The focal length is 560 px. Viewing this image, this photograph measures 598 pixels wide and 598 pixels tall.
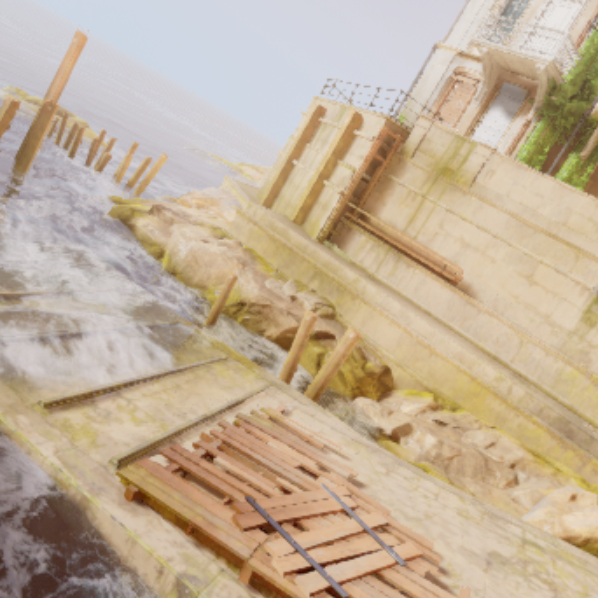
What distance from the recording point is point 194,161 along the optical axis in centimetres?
5678

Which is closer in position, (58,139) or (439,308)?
(439,308)

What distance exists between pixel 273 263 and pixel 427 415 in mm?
7260

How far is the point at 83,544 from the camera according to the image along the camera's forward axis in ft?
24.7

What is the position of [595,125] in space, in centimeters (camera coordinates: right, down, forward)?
(1100, -651, 2024)

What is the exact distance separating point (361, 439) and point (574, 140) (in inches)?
617

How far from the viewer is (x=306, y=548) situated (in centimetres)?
779

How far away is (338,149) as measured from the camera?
2082 centimetres

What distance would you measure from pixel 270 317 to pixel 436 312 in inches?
219

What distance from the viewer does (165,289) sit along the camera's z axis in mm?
17589

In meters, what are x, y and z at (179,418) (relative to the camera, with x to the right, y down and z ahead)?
(-2.16, 2.11, 10.31)

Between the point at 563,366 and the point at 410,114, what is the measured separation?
13.7m

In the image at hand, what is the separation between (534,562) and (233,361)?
297 inches

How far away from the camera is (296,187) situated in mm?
23554

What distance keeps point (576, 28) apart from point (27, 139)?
20.7m

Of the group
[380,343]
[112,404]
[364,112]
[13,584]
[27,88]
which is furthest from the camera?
[27,88]

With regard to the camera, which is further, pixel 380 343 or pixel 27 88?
pixel 27 88

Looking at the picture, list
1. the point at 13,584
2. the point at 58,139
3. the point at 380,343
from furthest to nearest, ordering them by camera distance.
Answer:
the point at 58,139, the point at 380,343, the point at 13,584

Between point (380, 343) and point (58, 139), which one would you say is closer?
point (380, 343)

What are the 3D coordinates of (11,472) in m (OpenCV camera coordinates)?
(-3.93, 2.34, 7.90)

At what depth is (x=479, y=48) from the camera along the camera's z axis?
21.5 m

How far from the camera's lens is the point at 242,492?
866 centimetres

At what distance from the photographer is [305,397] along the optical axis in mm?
13833
